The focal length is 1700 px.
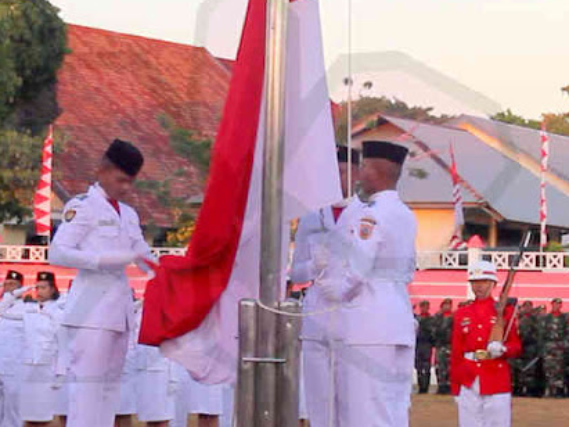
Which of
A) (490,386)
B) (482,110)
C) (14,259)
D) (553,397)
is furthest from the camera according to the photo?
(14,259)

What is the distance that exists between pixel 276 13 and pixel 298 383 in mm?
1673

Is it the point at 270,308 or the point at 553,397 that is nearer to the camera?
the point at 270,308

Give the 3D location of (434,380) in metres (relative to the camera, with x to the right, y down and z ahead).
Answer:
(2.62, 2.92, 29.79)

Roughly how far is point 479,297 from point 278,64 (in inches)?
162

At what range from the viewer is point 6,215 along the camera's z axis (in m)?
35.4

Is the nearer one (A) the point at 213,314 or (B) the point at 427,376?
(A) the point at 213,314

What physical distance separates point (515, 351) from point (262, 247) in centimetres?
404

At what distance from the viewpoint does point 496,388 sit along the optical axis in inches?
439

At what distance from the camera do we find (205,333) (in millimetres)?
8022

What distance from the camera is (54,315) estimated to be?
1368cm

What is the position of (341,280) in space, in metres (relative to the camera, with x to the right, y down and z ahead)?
(0.28, 0.33, 8.25)

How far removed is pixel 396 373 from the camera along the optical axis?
8.14 metres

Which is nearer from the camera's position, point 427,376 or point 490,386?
point 490,386

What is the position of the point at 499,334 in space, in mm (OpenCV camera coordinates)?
(1404, 793, 11150)

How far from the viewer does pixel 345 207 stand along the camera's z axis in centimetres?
868

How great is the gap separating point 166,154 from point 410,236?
5.84m

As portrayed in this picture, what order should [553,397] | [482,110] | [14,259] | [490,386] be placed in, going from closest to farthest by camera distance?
[482,110] → [490,386] → [553,397] → [14,259]

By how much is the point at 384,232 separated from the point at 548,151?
560 cm

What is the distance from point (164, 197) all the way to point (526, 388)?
14350mm

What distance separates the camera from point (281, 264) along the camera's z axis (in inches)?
304

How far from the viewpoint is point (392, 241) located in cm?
807

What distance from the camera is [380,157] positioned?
819 centimetres
